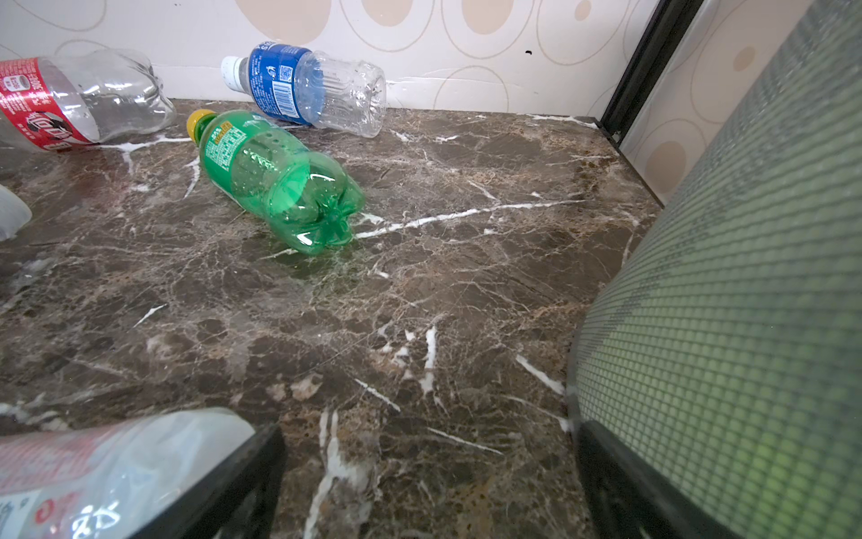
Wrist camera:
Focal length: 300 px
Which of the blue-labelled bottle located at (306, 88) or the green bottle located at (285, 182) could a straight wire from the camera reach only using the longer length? the blue-labelled bottle
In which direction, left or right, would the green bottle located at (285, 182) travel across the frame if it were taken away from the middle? left
